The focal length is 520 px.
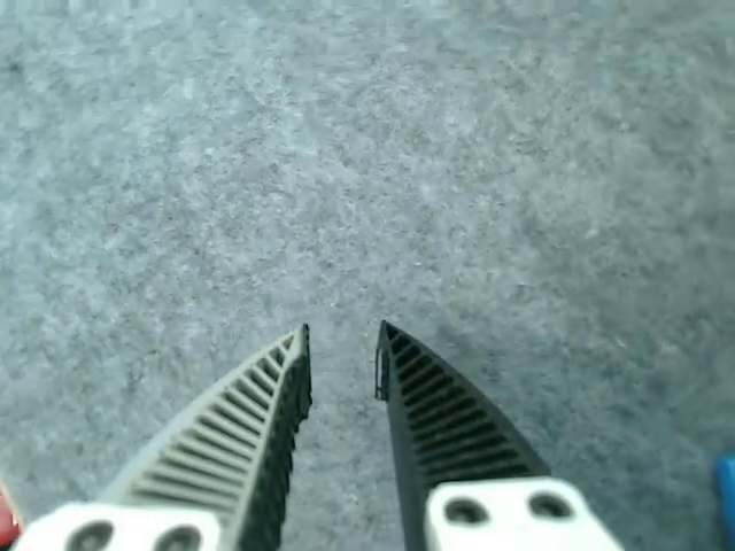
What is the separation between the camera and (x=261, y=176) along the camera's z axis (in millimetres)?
180

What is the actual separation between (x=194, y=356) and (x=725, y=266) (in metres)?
0.177

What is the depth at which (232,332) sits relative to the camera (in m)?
0.176

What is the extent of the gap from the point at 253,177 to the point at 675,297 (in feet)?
0.478

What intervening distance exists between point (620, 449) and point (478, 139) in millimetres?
111

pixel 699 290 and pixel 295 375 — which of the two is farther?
pixel 699 290

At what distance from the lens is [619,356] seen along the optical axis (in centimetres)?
16.7

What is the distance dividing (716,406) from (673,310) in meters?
0.033

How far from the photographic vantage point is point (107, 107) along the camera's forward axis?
18.5 centimetres

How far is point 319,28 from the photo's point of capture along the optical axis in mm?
183

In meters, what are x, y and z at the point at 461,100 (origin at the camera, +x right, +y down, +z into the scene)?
(0.033, -0.061, 0.179)

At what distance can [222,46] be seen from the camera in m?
0.185

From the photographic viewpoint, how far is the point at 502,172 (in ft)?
0.576

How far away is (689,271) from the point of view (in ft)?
0.555

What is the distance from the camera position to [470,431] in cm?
9.4

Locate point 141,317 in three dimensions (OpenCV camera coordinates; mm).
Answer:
(-77, 14, 178)

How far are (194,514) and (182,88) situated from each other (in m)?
0.156

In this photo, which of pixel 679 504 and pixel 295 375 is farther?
pixel 679 504

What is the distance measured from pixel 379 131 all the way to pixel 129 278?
0.100m

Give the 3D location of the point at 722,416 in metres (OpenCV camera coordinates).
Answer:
(0.113, 0.044, 0.164)
